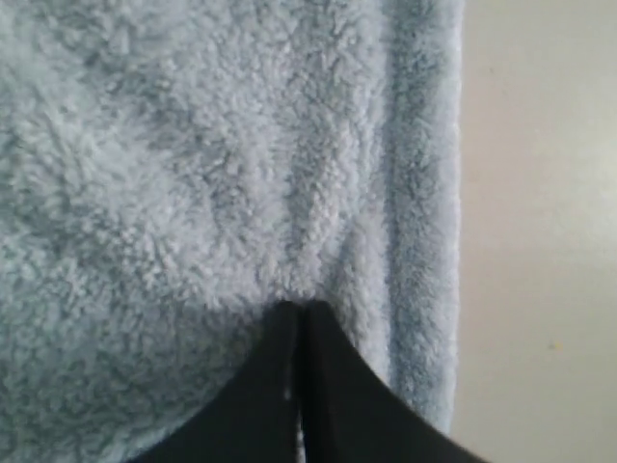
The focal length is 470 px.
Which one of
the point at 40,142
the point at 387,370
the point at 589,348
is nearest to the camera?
the point at 40,142

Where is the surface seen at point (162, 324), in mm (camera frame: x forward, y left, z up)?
(105, 32, -25)

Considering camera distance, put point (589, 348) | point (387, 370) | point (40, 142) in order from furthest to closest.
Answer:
point (589, 348)
point (387, 370)
point (40, 142)

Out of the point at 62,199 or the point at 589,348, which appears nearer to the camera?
the point at 62,199

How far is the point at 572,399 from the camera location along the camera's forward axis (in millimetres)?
142

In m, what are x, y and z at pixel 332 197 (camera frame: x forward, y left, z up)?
(0.109, -0.006, 0.003)

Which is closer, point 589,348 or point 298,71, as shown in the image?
point 298,71

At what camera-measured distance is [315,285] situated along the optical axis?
0.367ft

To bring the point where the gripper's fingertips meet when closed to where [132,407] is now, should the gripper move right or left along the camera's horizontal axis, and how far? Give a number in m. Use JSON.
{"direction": "left", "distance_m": 0.038}

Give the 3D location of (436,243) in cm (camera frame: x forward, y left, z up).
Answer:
(11.6, -3.2, -0.8)

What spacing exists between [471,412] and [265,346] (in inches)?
2.74

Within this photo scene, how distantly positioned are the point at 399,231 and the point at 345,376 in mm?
44

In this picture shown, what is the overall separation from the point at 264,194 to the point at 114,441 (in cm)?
6.4

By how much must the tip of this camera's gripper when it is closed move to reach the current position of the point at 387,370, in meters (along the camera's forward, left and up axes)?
(0.000, -0.021, -0.008)

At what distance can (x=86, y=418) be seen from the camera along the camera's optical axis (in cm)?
10.5

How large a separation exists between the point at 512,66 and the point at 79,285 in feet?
0.373

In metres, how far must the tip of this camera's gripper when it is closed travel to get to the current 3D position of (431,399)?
0.036

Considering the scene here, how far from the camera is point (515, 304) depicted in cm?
13.0

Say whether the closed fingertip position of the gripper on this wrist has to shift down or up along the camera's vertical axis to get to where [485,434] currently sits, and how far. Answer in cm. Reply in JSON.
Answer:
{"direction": "down", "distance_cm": 2.9}

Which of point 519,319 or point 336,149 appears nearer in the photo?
point 336,149

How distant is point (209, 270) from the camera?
106mm

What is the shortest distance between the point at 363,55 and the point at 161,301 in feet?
0.231

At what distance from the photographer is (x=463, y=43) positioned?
11.4 cm

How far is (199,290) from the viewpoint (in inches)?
4.15

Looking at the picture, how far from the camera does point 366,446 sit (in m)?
0.062

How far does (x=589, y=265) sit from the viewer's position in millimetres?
137

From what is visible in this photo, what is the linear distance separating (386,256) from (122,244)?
0.060 meters
